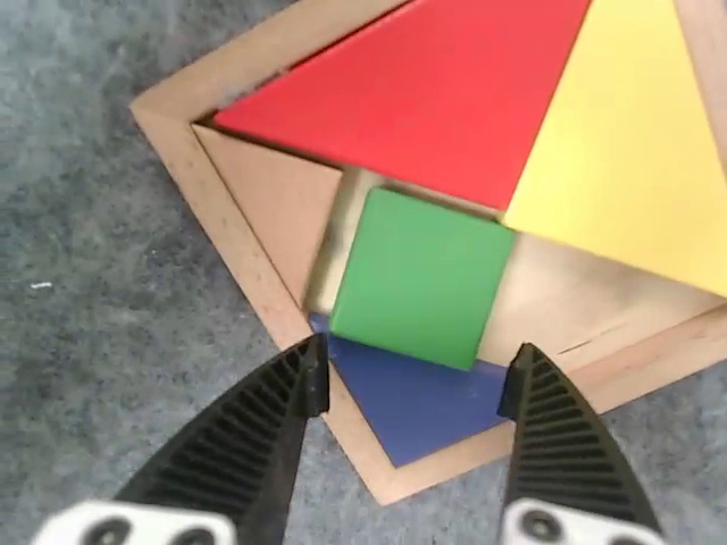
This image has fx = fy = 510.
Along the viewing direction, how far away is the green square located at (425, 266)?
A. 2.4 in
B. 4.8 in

B

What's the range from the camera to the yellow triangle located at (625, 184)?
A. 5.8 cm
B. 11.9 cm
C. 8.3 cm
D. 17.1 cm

B

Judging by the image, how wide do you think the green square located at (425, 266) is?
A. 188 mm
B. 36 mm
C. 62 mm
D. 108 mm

B

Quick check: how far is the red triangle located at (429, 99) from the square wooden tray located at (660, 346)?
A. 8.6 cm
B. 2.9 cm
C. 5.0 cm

A

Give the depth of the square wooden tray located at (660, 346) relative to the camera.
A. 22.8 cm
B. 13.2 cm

B

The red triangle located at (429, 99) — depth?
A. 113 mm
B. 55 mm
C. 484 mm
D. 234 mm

A

